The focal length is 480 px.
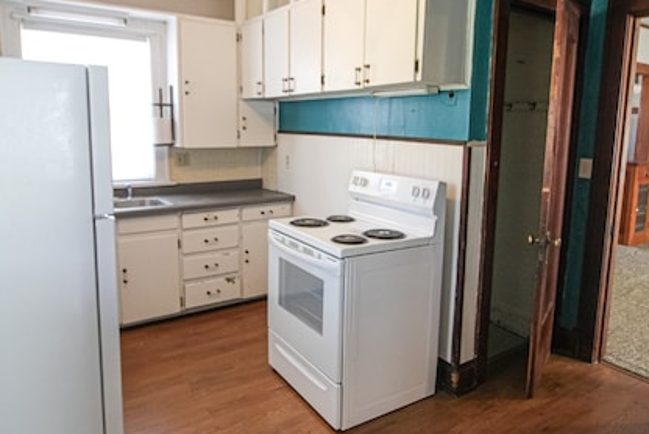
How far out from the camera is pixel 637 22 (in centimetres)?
269

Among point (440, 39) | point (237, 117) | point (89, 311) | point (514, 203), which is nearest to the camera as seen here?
point (89, 311)

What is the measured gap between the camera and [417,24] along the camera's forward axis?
228 cm

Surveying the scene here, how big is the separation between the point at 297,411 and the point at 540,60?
2.69 metres

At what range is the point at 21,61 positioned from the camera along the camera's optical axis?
5.28 feet

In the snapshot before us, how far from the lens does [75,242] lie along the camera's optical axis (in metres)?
1.80

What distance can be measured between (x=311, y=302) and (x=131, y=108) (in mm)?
2337

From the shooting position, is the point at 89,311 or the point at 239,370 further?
the point at 239,370

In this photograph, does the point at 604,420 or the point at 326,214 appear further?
the point at 326,214

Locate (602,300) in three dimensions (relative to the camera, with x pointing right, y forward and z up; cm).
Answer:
(174, 299, -52)

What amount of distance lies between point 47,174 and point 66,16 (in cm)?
234

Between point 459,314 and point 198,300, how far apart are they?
6.67 ft

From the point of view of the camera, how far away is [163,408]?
259cm

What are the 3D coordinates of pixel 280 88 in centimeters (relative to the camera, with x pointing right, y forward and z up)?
(-32, 348, 94)

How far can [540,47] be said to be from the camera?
3.16 meters

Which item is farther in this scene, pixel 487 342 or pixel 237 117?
pixel 237 117

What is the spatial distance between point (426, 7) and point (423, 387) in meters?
1.97

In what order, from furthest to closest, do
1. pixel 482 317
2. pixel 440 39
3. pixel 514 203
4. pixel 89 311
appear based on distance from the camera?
1. pixel 514 203
2. pixel 482 317
3. pixel 440 39
4. pixel 89 311

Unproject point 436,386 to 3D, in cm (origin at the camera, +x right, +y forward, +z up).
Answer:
(63, 274, -95)

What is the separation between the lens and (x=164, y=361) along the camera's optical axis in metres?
3.07

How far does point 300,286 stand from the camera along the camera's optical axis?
104 inches

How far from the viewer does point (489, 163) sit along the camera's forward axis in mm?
2531

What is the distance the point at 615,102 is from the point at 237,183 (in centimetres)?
299
